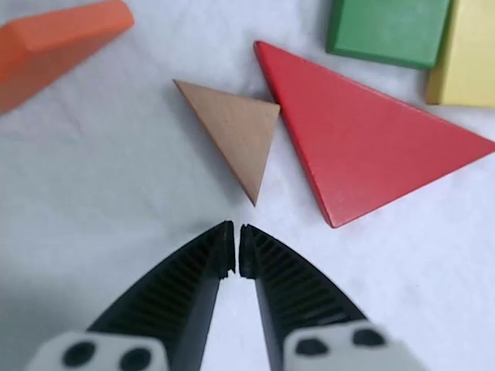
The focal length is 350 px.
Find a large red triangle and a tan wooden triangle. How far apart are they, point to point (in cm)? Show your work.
Large red triangle: pixel (371, 146), depth ≈ 12.0 cm
Tan wooden triangle: pixel (232, 128), depth ≈ 11.2 cm
Offset in the image plane ≈ 4.8 cm
Depth offset = 12.0 − 11.2 = 0.8 cm
Distance = √(offset in the image plane² + depth offset²) = √(4.8² + 0.8²) = 4.9 cm
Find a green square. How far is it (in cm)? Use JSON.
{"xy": [386, 30], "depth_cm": 10.9}
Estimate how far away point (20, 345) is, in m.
0.13
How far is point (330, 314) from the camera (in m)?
0.09
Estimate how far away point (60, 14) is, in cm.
8.9
